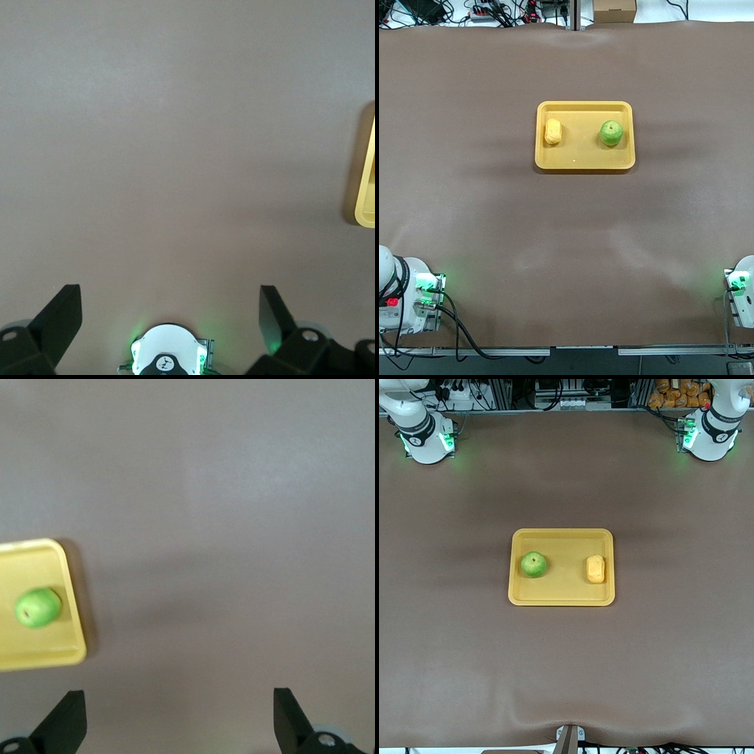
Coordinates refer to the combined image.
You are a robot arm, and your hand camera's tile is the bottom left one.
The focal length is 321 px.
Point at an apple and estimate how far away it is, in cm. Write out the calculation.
Position in the image: (38, 607)
Opposite edges: (29, 591), (46, 625)
Span in the image = sqrt((46 - 29)**2 + (625 - 591)**2) = 38 px
Physical span ~ 7.2 cm
Distance = focal length * physical span / span in the image = 321 * 7.2 / 38 = 60.8 cm
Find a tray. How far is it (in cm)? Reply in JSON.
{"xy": [18, 658], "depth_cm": 69.3}
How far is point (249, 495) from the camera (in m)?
0.60
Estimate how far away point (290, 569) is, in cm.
62.1
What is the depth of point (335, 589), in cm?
62.3
